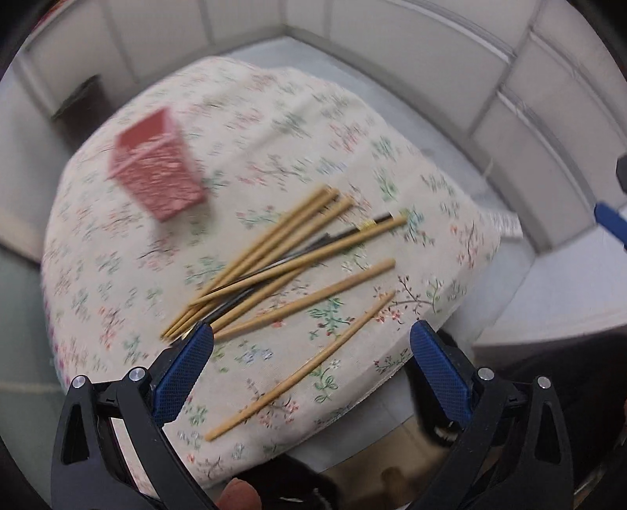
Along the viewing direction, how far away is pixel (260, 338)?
21.8 centimetres
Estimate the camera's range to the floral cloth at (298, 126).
30.3 centimetres
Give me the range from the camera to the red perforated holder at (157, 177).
19.7 centimetres
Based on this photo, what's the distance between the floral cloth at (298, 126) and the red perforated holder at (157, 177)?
20.1 centimetres
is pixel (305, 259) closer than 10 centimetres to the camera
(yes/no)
no
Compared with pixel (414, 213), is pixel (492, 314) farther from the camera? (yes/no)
yes
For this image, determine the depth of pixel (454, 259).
24.3 centimetres
